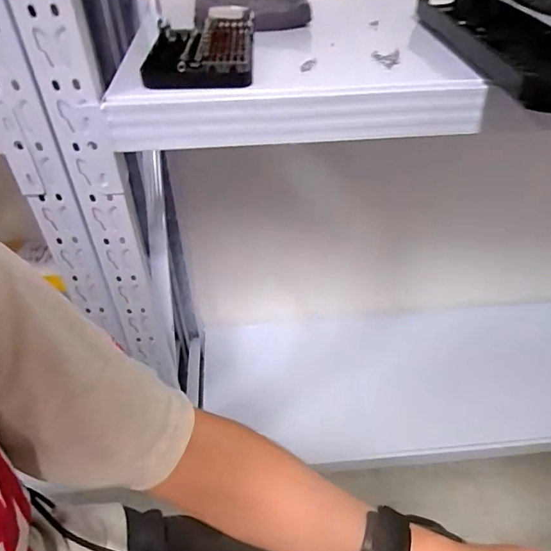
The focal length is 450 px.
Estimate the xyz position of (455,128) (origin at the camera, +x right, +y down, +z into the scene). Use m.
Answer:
(0.189, -0.154, 0.470)

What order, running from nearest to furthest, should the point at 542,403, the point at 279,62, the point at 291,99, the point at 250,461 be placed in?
the point at 250,461 < the point at 291,99 < the point at 279,62 < the point at 542,403

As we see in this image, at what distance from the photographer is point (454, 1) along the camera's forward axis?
2.108ft

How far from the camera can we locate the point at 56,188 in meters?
0.476

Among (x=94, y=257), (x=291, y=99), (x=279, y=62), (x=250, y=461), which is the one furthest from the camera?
(x=279, y=62)

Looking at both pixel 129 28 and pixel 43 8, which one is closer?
pixel 43 8

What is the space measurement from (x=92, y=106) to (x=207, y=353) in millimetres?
856

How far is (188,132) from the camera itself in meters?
0.438

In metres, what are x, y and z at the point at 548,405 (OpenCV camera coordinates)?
(0.624, 0.298, 1.042)

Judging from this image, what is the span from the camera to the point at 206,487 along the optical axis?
36.8 cm

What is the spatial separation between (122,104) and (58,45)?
0.068 meters

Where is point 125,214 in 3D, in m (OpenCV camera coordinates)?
(-0.169, -0.069, 0.502)

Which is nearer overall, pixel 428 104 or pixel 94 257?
pixel 428 104

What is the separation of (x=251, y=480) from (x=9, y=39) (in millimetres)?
424

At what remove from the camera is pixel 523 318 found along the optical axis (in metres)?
1.205

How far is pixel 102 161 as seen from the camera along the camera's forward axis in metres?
0.455

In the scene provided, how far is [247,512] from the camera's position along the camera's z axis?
14.33 inches

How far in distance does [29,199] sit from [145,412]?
28.9 cm

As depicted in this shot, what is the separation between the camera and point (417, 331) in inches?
46.04

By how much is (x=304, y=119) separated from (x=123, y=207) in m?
0.219

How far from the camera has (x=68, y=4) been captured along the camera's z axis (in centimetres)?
36.0

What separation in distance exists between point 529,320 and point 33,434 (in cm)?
122.5

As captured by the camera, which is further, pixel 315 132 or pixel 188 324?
pixel 188 324
